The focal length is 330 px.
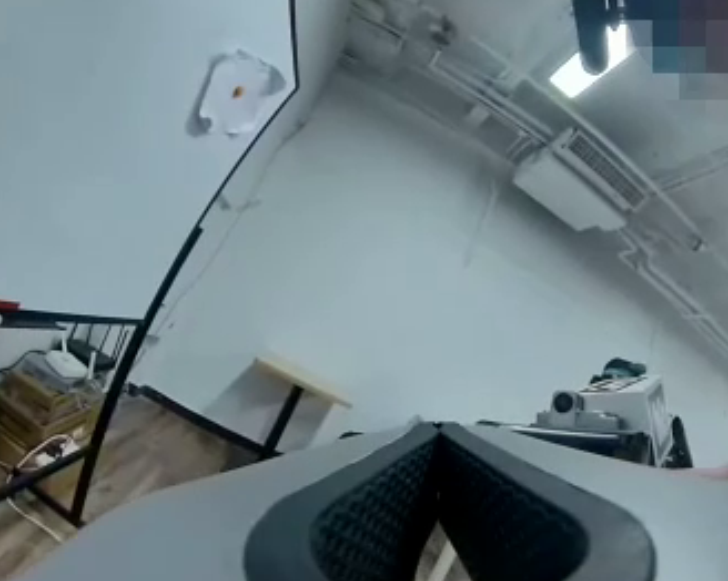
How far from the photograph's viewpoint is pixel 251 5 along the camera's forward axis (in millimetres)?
580

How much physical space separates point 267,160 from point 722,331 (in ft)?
17.505

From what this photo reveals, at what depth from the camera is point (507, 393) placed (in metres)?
2.578

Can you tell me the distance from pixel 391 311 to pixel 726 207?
312.3 centimetres

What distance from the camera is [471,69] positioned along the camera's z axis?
2.109 metres

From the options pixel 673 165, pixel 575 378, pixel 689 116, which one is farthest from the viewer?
pixel 575 378

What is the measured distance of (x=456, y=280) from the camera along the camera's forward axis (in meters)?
2.615

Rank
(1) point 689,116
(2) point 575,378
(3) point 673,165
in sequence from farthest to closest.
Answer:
(2) point 575,378 > (3) point 673,165 > (1) point 689,116

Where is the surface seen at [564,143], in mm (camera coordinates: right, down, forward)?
(1451, -1090, 2034)

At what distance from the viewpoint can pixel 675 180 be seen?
1.967 m

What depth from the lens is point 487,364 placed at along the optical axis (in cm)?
258.1

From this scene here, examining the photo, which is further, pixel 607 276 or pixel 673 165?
pixel 607 276

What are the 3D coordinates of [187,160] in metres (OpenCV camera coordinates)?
(-0.433, -0.300, 0.755)

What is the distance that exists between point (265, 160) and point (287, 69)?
5.313 feet

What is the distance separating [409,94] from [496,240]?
4.980ft

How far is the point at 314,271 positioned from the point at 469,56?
1.950m

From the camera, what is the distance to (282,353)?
2.385 meters

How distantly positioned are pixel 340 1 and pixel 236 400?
2.753 m

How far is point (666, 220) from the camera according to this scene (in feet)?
7.577

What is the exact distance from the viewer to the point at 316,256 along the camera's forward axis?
248.4 cm

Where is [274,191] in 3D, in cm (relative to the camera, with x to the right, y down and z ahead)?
(-69.4, -73.4, 249.6)

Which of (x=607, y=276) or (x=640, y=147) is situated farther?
(x=607, y=276)
